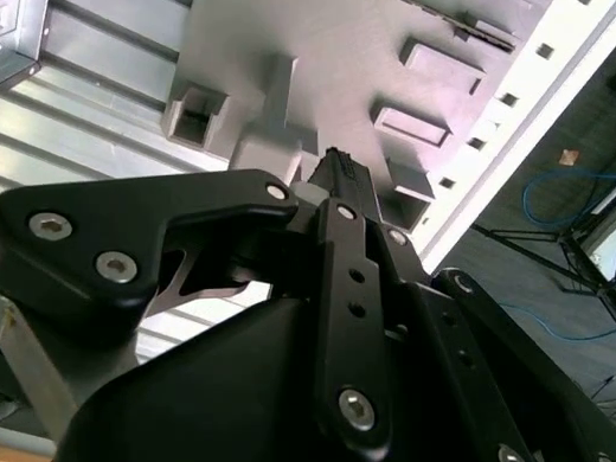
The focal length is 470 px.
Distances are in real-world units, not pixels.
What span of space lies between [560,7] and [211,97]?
24.5cm

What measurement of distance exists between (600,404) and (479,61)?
2146 millimetres

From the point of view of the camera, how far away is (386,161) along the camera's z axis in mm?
364

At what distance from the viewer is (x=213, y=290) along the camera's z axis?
114 mm

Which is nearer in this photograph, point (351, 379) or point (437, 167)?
point (351, 379)

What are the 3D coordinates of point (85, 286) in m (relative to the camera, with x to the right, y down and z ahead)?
(-0.033, 0.008, 0.070)

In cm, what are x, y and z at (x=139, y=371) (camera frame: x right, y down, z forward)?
(-2.4, 2.0, 6.6)

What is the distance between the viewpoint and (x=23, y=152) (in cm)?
36.6

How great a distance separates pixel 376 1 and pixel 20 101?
26.7 cm

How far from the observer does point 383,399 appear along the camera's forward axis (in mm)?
71

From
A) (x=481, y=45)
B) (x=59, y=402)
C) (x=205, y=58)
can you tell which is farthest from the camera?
(x=205, y=58)

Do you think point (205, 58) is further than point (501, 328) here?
Yes

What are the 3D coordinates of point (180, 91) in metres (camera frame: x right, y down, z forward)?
(-0.090, -0.099, 0.327)

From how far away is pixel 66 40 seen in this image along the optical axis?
1.040 feet

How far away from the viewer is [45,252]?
0.234 feet

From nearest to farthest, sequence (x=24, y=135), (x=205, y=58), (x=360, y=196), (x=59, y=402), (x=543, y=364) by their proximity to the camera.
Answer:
(x=59, y=402), (x=543, y=364), (x=360, y=196), (x=205, y=58), (x=24, y=135)

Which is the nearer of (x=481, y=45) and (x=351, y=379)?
(x=351, y=379)

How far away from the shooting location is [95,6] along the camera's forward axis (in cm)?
30.5

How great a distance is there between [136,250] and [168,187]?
23 millimetres

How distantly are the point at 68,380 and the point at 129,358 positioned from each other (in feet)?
0.034

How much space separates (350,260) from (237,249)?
28 mm

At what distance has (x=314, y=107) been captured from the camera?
33.9cm

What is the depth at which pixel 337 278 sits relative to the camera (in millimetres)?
93
